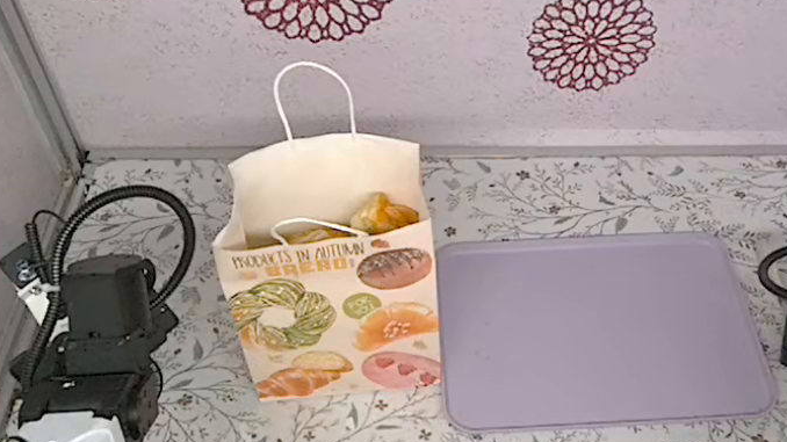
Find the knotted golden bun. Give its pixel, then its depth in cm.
(377, 215), 90.1 cm
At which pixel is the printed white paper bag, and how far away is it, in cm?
(329, 267), 83.1 cm
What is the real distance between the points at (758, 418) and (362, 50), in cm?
67.1
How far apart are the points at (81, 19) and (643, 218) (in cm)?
77.9
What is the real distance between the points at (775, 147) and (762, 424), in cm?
46.4
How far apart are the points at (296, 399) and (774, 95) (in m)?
0.778
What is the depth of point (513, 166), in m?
1.226
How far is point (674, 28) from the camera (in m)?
1.132
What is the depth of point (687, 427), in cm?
97.2
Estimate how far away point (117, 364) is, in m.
0.665
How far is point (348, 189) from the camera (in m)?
0.920
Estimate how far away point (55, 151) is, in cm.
123.8
